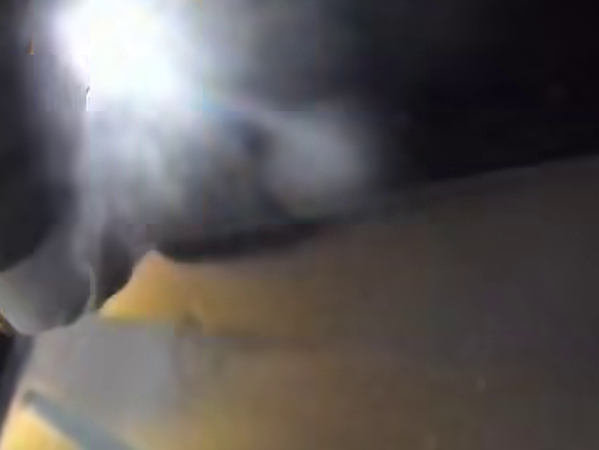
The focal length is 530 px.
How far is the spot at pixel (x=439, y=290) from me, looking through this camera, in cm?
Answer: 8 centimeters
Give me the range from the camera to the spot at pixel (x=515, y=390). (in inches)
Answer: 3 inches
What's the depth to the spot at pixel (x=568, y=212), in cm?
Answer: 8 centimeters
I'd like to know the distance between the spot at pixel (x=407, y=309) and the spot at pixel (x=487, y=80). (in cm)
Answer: 4 centimeters
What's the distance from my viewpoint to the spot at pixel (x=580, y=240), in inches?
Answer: 3 inches
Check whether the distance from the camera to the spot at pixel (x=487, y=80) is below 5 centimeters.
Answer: no
